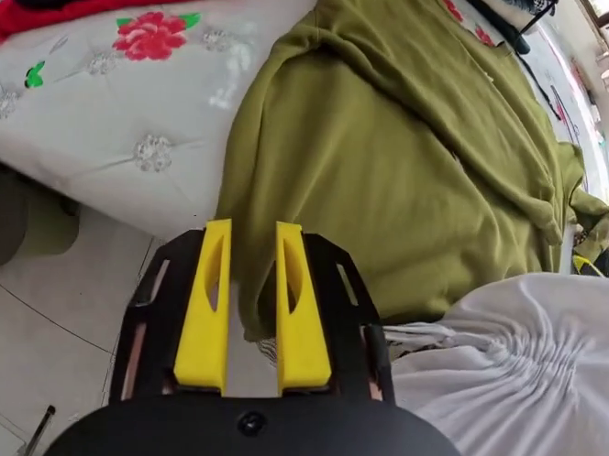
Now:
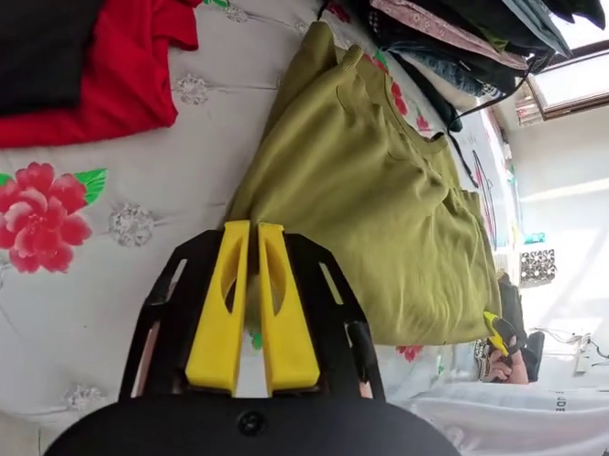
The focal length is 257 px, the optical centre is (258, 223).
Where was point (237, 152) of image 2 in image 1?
[296, 10]
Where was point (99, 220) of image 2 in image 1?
[193, 36]
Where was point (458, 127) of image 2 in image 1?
[524, 48]
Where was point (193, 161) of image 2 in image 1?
[263, 11]
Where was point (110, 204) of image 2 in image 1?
[202, 29]
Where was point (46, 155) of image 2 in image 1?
[158, 8]
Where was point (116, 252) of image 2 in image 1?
[204, 53]
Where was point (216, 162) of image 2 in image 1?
[281, 13]
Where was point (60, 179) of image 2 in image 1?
[167, 18]
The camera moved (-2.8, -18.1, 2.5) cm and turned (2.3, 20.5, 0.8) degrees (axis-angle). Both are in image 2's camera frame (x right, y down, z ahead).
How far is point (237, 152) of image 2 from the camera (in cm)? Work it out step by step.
Match in image 1: (296, 10)
Lens distortion: too large to triangulate
Estimated depth ≈ 23.0 cm
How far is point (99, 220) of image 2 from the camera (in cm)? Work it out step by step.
Match in image 1: (193, 36)
Lens distortion: too large to triangulate
Estimated depth ≈ 16.5 cm
